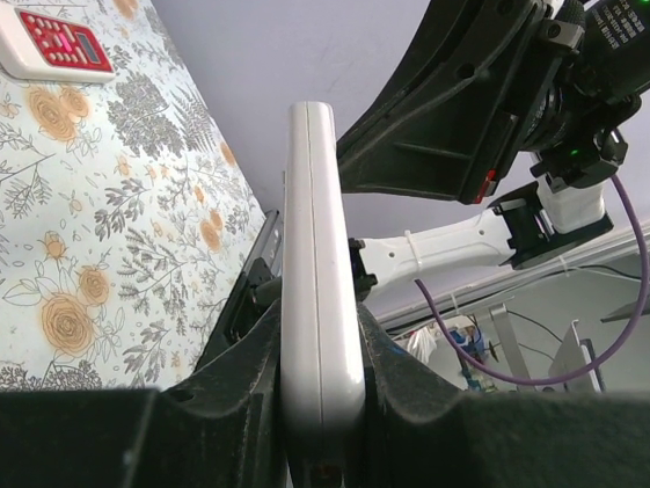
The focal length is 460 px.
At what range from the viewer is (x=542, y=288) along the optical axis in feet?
3.038

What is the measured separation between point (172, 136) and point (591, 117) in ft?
1.435

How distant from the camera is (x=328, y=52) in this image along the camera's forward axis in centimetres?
72.0

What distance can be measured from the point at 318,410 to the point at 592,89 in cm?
27.4

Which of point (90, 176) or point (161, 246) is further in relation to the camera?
point (161, 246)

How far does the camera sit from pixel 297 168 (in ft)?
0.451

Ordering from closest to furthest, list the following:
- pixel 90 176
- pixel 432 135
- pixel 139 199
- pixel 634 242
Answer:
pixel 432 135
pixel 90 176
pixel 139 199
pixel 634 242

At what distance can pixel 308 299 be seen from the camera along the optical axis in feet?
0.322

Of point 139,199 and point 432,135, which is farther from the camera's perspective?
point 139,199

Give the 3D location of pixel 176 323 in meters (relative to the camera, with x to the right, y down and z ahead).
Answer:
(-0.132, 0.071, 0.403)

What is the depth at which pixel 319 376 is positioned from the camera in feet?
0.280

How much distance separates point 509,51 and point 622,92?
10.3cm

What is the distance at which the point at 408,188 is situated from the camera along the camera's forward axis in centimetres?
22.8

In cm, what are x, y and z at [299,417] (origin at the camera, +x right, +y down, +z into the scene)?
(-0.5, 3.2, 8.4)

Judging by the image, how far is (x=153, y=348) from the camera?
0.360m

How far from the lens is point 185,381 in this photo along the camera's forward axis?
0.274 ft

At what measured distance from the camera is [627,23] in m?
0.245

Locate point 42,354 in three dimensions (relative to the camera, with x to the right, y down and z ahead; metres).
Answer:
(-0.165, 0.064, 0.261)

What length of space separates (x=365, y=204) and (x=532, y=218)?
0.327m

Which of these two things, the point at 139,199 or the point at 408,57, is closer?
the point at 408,57

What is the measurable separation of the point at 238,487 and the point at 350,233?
79.3cm

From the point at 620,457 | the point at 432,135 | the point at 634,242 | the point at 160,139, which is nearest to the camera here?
the point at 620,457

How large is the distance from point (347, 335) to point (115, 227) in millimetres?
336
